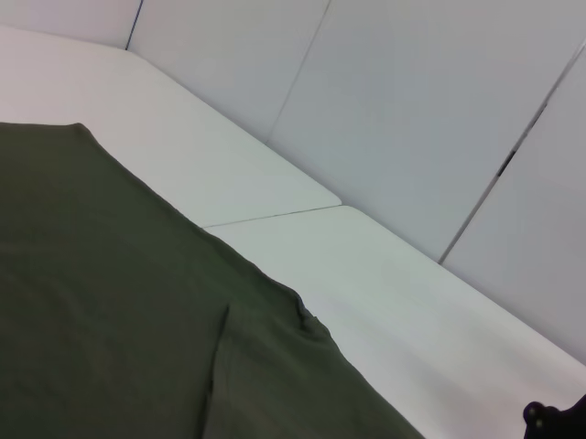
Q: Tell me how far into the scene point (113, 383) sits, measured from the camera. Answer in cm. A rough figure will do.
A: 38 cm
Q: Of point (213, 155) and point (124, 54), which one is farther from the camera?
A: point (124, 54)
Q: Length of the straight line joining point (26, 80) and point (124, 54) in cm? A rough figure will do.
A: 38 cm
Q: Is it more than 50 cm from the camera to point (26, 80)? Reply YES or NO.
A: YES
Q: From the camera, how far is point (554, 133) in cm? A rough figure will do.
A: 78 cm
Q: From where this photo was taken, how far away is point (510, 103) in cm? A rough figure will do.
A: 81 cm
